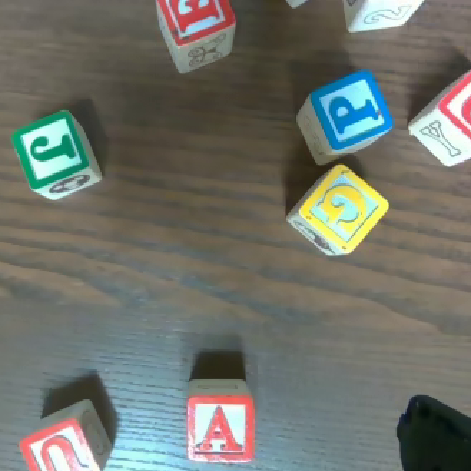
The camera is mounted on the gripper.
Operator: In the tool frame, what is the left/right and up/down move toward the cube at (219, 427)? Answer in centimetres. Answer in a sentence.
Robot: It's 2.3 cm right and 8.7 cm down in the gripper's frame.
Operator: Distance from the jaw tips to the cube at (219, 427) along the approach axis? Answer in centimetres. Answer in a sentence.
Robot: The cube at (219, 427) is 8.2 cm ahead.
